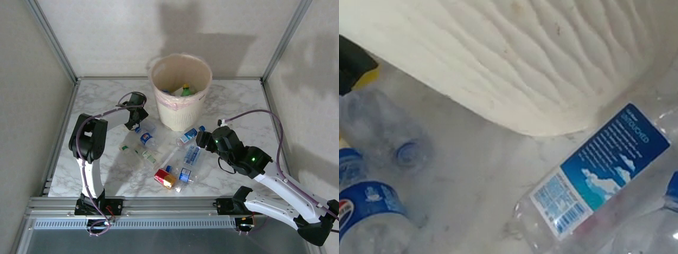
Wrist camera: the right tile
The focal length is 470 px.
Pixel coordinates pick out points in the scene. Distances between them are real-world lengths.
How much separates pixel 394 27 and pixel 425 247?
21.9 centimetres

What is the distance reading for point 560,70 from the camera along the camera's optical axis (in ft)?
0.929

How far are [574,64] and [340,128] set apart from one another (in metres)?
0.264

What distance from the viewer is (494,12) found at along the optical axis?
23.0 centimetres

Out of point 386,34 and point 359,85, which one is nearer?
point 386,34

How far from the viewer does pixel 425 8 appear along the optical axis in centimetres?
22.3

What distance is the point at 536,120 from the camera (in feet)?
1.120

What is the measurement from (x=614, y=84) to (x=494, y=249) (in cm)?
15.6

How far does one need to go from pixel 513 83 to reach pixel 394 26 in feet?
0.264

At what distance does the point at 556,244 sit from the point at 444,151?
174 mm

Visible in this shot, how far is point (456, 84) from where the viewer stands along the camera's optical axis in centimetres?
29.8

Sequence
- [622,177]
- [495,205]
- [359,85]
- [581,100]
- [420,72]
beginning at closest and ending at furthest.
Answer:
[622,177] → [420,72] → [581,100] → [495,205] → [359,85]

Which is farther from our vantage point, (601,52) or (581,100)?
(581,100)

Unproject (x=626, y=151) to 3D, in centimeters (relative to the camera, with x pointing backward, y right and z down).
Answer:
(-27.6, 7.1, 1.5)

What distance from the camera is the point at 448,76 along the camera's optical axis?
287 mm

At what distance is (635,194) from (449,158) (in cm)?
19.1

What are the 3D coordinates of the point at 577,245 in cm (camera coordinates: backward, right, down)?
(-29.3, 4.4, 7.6)

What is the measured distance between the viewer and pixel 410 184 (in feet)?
1.421

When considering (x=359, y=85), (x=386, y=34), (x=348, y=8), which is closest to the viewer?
(x=348, y=8)

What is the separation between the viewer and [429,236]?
400mm

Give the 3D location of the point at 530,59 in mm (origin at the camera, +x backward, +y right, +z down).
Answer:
(-269, 13, -38)

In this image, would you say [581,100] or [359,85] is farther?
[359,85]

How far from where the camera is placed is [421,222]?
1.345 feet
